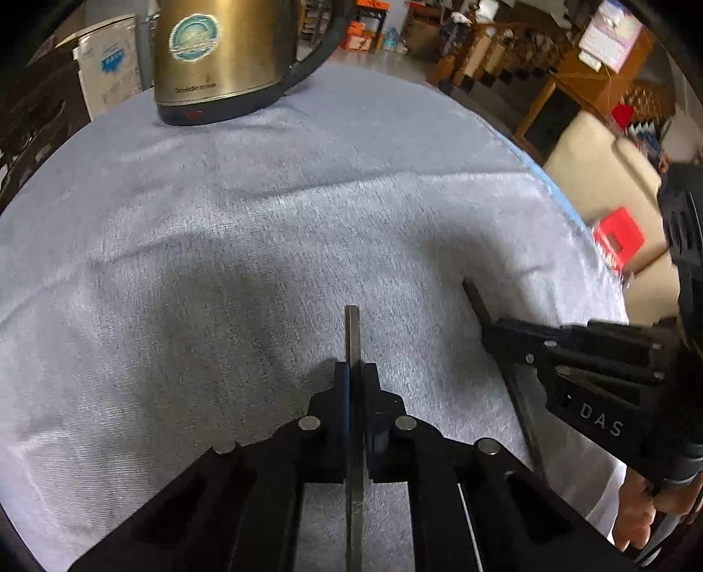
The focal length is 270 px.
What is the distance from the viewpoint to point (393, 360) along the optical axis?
13.6 centimetres

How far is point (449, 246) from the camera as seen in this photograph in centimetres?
17.9

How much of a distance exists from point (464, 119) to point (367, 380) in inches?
16.02

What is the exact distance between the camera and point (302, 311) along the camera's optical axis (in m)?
0.137

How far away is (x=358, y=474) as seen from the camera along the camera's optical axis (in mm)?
106

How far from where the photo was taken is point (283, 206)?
0.539 feet

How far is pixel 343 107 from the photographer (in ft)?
0.806

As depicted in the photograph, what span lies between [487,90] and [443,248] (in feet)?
9.991

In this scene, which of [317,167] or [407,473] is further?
[317,167]

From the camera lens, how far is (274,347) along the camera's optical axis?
126mm

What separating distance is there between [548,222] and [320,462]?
320 millimetres

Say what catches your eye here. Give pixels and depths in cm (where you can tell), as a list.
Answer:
- brass-coloured electric kettle (219, 57)
- flat metal utensil handle (352, 334): 13.5 cm
- table (263, 198): 16.4 cm
- red box (617, 235)

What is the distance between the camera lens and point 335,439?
7.4 centimetres

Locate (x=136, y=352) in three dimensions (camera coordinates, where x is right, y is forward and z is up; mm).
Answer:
(-113, 107, -26)

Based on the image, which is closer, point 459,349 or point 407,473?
point 407,473

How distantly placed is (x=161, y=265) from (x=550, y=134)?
2297 millimetres

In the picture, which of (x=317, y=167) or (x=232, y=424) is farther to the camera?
(x=317, y=167)

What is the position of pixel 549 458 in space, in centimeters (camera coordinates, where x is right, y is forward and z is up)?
(13.8, 12.6, -10.9)
